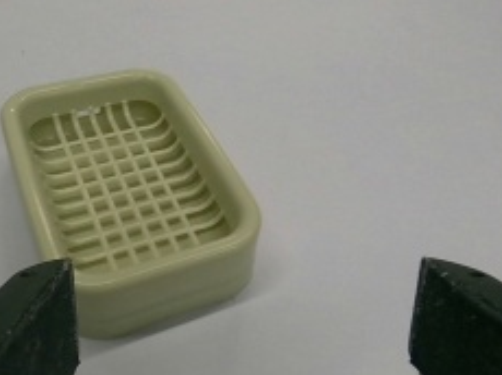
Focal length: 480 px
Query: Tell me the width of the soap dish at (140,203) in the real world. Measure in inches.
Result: 3.3 inches
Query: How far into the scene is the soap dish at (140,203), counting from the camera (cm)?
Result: 20.4 centimetres
